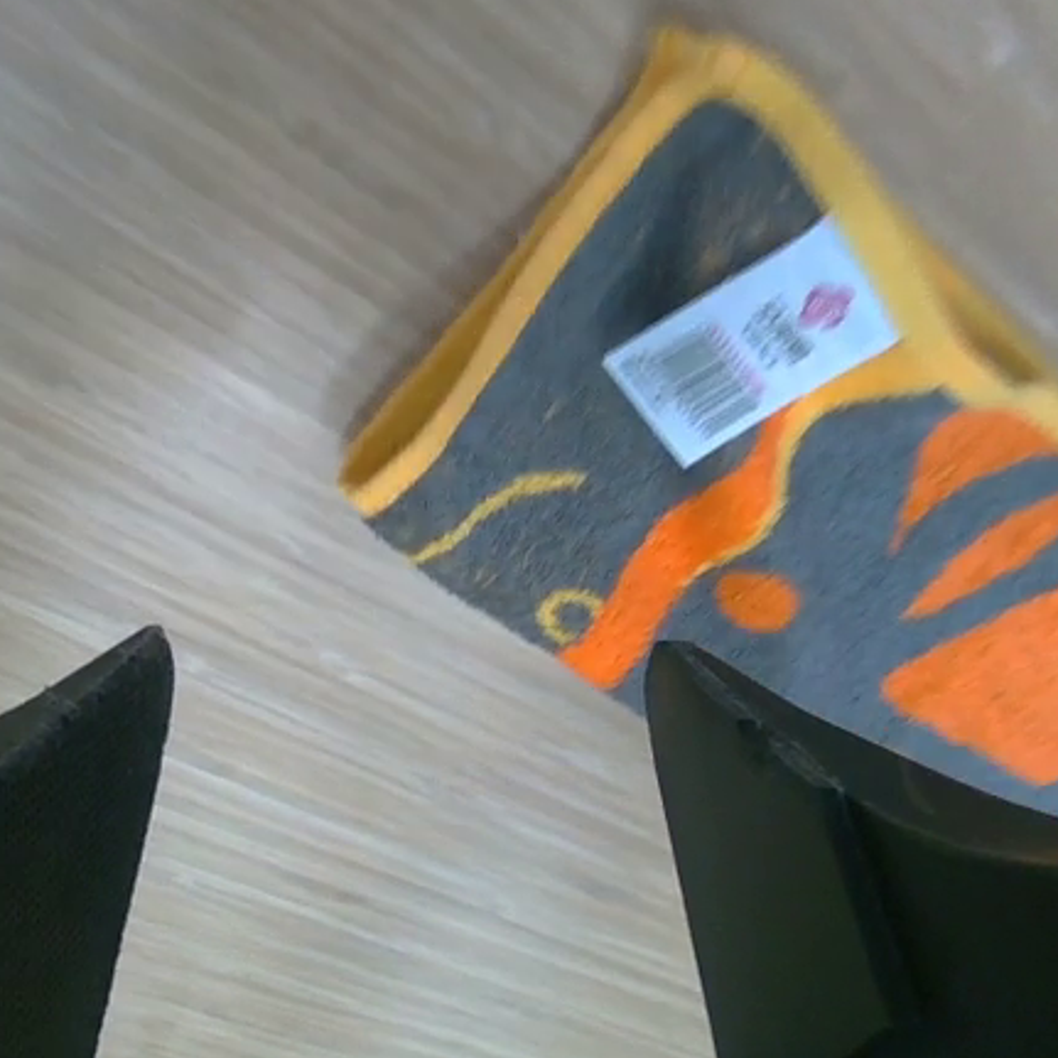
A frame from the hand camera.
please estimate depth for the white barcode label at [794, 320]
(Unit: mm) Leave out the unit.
182
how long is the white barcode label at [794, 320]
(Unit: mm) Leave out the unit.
48
